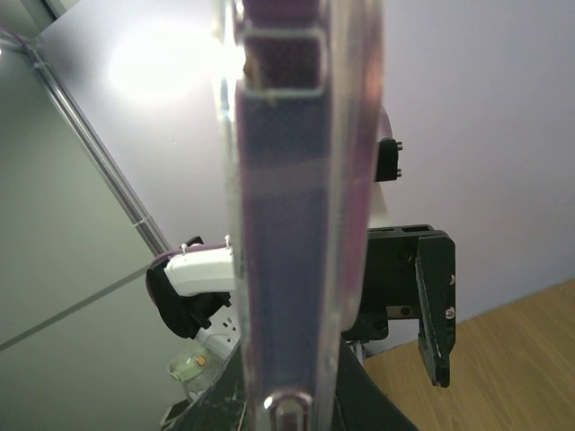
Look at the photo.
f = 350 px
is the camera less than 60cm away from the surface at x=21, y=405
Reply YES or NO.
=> NO
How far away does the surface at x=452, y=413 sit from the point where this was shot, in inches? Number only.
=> 21.6
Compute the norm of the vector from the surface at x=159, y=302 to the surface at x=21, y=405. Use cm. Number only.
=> 93.4
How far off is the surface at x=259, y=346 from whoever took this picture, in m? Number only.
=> 0.056
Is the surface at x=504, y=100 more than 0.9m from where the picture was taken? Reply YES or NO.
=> NO
